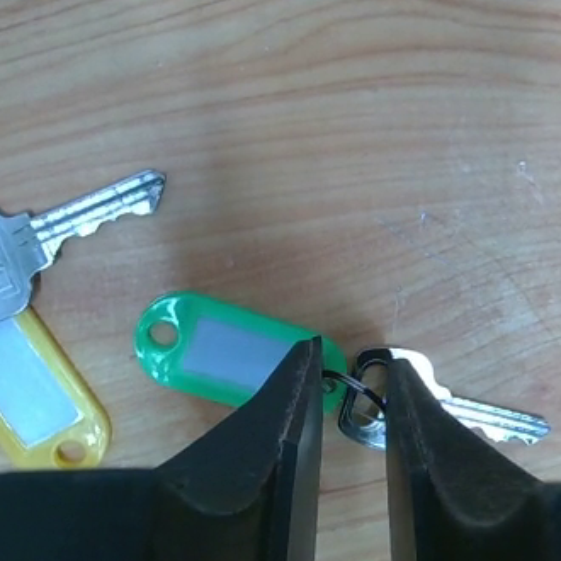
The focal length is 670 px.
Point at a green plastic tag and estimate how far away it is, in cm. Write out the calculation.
Pixel: (220, 352)
Opposite edges: (224, 401), (252, 312)
Apparent size = sqrt((252 - 224)**2 + (401 - 312)**2) = 93 px
Actual size ~ 2.1 cm
Distance from the camera = focal length * actual size / apparent size = 670 * 2.1 / 93 = 15.1 cm
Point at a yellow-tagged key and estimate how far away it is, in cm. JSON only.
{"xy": [9, 369], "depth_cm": 14.3}
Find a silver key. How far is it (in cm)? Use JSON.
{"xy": [4, 250], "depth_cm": 13.7}
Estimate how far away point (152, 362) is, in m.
0.147
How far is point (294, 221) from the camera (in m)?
0.146
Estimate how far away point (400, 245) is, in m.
0.151
